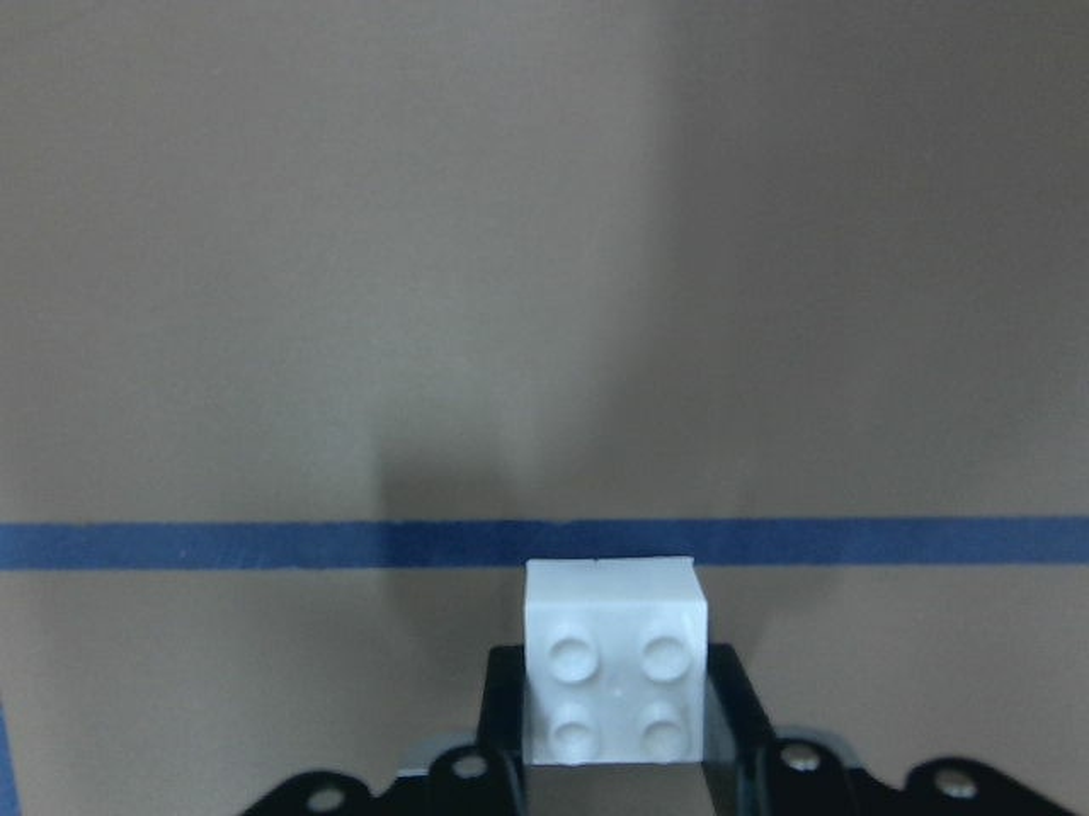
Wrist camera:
The real width of the block located at (618, 624) is roughly 3.2 centimeters.
